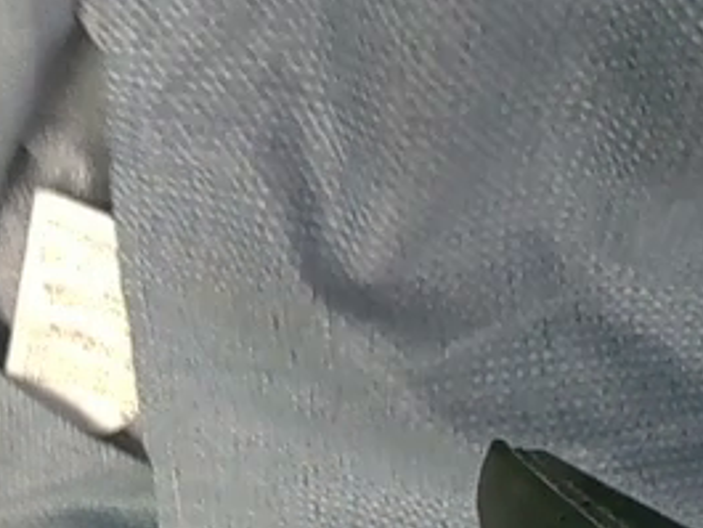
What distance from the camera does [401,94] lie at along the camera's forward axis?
0.655 feet

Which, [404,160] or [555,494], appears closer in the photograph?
[555,494]

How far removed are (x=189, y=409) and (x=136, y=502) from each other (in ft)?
0.159

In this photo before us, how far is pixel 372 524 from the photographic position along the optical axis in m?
0.253

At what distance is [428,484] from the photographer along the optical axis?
0.792 ft

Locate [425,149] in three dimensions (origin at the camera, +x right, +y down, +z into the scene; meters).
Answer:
(0.013, -0.021, 0.203)

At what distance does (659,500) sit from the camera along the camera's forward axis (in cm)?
22.9

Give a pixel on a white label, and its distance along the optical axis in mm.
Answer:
[75,314], 240 mm

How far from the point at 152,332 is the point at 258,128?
0.055 metres

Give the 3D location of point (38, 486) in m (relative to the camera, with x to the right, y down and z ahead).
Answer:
(-0.084, 0.060, 0.271)

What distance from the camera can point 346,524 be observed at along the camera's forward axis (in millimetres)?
255

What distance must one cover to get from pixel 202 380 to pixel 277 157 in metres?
0.059

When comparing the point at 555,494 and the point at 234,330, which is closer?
the point at 555,494

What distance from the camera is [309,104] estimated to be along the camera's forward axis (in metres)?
0.205

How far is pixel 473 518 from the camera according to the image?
9.54 inches

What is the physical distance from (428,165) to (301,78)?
3.0 cm

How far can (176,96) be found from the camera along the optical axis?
0.208 m

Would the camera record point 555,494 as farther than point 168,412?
No
